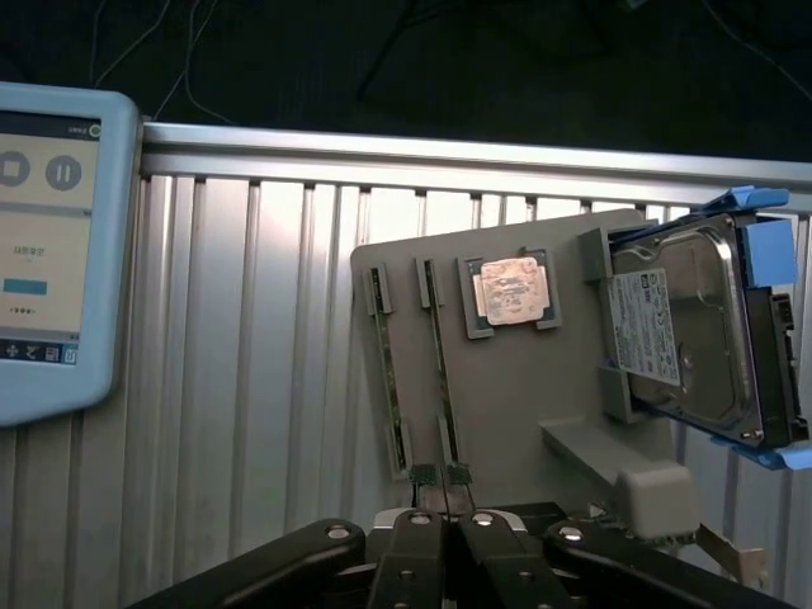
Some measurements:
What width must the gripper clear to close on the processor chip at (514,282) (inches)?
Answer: 1.8 inches
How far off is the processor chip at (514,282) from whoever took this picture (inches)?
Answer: 13.2 inches
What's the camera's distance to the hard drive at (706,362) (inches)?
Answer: 9.1 inches
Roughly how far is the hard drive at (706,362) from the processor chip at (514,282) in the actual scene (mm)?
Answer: 132 millimetres
